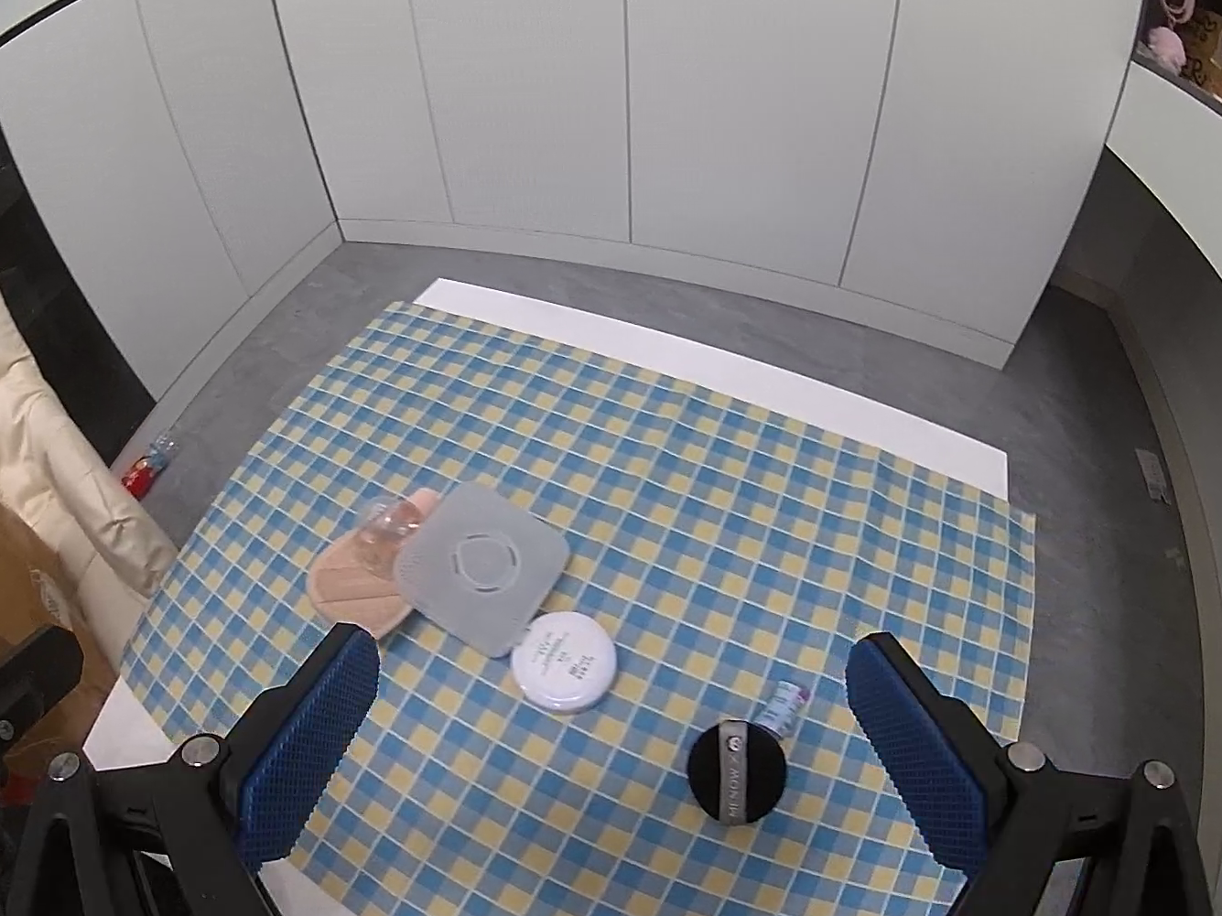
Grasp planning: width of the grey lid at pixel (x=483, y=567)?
roughly 8.0 centimeters
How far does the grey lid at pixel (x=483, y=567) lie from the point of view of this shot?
roughly 30.0 centimeters
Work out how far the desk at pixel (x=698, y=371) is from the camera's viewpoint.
roughly 43.5 centimeters
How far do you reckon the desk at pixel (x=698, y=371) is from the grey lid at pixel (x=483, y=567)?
roughly 23.4 centimeters
